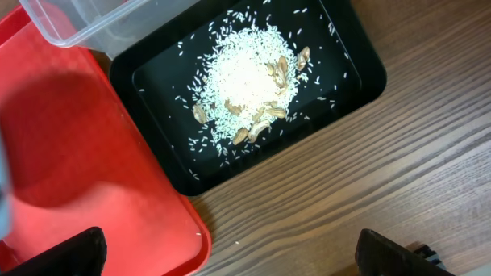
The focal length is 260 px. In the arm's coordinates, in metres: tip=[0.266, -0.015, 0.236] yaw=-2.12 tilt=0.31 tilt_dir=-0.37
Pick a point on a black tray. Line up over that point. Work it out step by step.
Black tray: at (149, 68)
Going straight down, the gripper lands at: (242, 148)
Offset right in the image ≈ -0.119 m
Offset up in the image ≈ 0.102 m
Image right, in the arm's axes = (cos(yaw), sin(yaw)) = (cos(-2.12), sin(-2.12)) = (-0.522, -0.853)
Image up, in the arm's axes = (-sin(yaw), cos(yaw)) = (0.853, -0.522)
Move = offset right × image right + offset up × image up = -0.119 × (-0.522, -0.853) + 0.102 × (0.853, -0.522) = (0.149, 0.048) m
New position = tip + move = (0.266, -0.015) + (0.149, 0.048) = (0.415, 0.033) m
Length of the move = √(0.149² + 0.048²) = 0.157 m
Lined up to begin with (within 0.02 m)? 0.157 ≥ 0.02, so no
